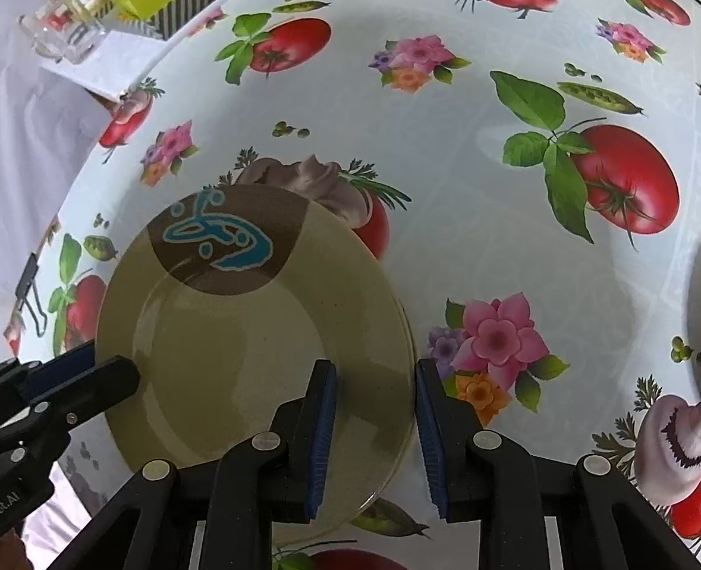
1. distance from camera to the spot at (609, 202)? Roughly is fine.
Roughly 6 inches.
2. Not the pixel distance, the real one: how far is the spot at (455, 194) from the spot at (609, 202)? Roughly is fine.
I'd say 3 inches.
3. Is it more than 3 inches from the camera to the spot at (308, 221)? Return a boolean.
True
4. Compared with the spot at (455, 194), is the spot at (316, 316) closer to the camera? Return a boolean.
True
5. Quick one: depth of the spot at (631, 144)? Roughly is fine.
About 6 inches from the camera.
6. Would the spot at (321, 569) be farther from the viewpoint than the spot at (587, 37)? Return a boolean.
False
